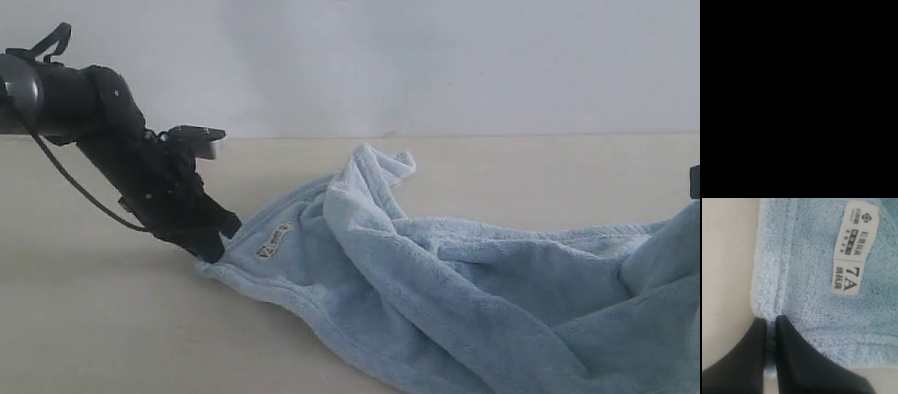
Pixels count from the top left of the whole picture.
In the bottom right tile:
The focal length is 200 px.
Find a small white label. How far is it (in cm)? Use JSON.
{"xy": [853, 247], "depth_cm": 12.7}
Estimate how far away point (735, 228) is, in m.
0.116
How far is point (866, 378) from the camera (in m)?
0.135
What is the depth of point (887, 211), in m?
0.128
